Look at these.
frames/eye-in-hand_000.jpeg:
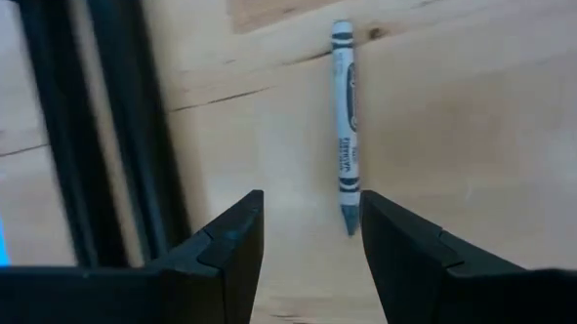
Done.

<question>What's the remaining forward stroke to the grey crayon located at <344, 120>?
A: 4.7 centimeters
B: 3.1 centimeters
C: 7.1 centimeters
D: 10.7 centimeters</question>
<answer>B</answer>
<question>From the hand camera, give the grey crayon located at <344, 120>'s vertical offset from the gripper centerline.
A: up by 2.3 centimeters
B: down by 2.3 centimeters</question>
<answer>A</answer>
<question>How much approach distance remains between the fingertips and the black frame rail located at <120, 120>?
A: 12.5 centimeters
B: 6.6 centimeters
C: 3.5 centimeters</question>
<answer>B</answer>
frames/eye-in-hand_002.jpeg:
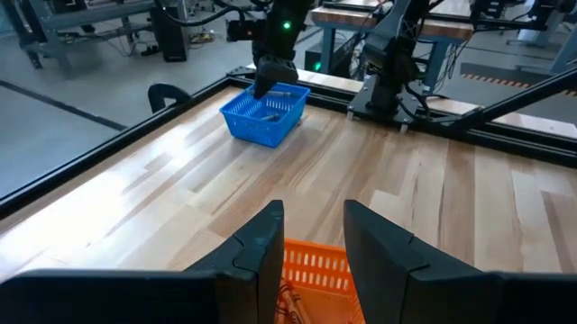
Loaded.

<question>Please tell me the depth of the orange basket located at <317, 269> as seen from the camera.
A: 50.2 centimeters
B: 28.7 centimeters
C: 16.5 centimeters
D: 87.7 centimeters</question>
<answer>B</answer>
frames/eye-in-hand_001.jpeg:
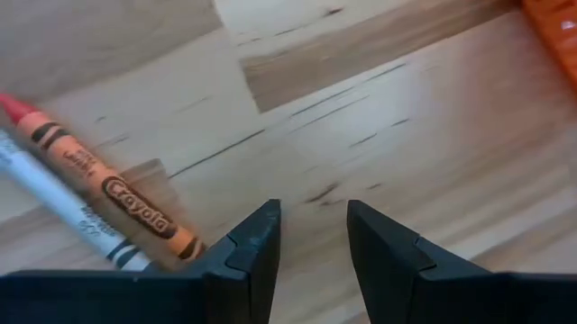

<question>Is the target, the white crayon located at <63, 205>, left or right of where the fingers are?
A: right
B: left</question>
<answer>B</answer>
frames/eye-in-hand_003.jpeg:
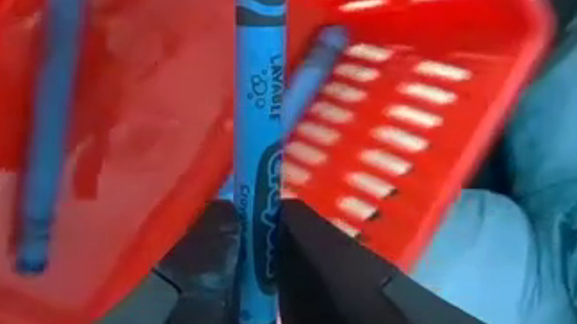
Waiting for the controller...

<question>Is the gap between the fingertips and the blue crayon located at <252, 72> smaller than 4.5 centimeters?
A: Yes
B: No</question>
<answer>A</answer>
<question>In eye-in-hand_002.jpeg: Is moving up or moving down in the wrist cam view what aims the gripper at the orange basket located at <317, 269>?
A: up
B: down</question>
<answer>B</answer>
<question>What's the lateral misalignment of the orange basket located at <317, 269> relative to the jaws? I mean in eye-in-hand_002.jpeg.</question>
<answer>Right by 1.6 centimeters.</answer>
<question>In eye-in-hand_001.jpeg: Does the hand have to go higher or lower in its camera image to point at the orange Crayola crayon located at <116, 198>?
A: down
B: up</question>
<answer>B</answer>
